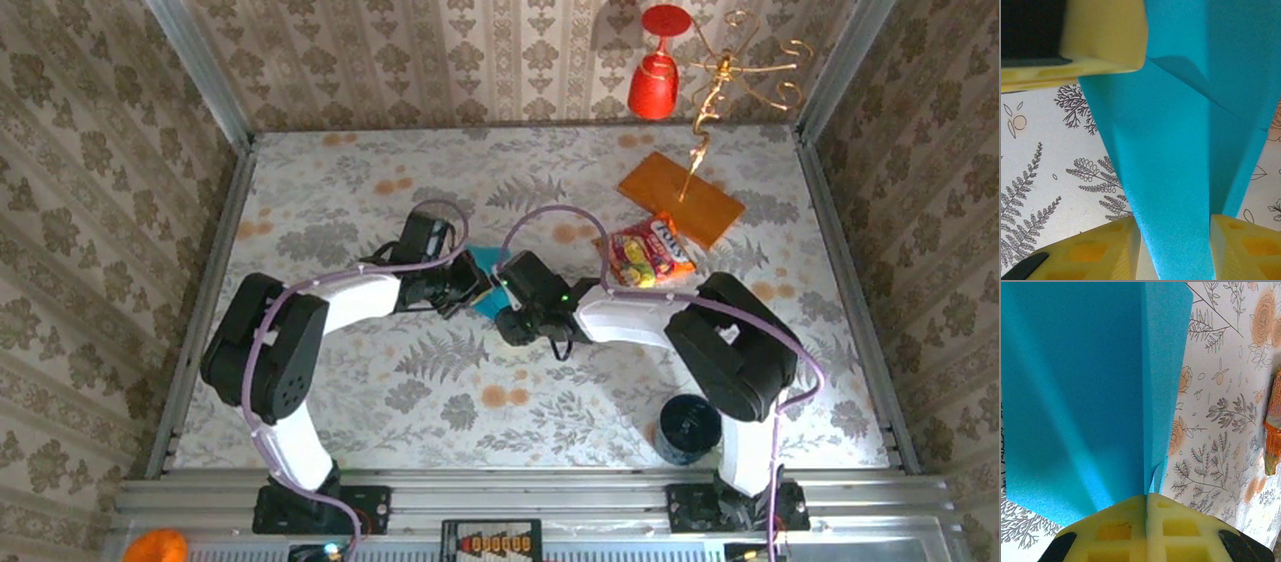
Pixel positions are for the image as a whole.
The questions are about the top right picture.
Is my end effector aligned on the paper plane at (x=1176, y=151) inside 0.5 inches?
No.

